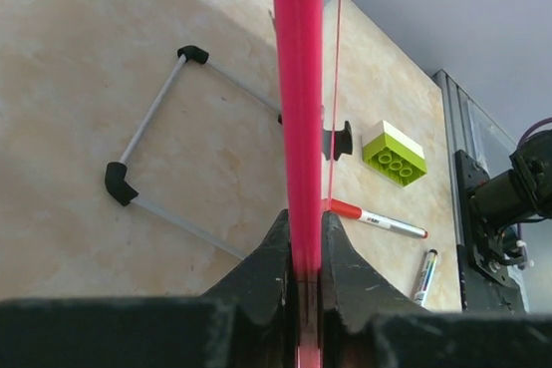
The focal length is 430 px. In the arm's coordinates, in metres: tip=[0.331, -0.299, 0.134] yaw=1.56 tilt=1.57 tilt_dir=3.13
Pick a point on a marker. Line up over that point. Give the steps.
Marker: pixel (380, 219)
Where the gripper would land: (165, 325)
Offset right in the image: about 0.175 m
Offset up in the image: about 0.136 m
Image right, in the arm's axes = (cos(yaw), sin(yaw)) = (cos(1.56), sin(1.56)) = (0.011, 1.000)
Image up, in the arm's axes = (-sin(yaw), cos(yaw)) = (-1.000, 0.011)
Move = offset right * image right + offset up * image up = 0.175 * (0.011, 1.000) + 0.136 * (-1.000, 0.011) = (-0.134, 0.176) m
Target = tip + move = (0.331, -0.299) + (-0.134, 0.176) = (0.197, -0.123) m
Distance to move = sqrt((-0.134)^2 + 0.176^2) = 0.221 m
Lined up already (within 0.02 m)? 0.221 >= 0.02, so no
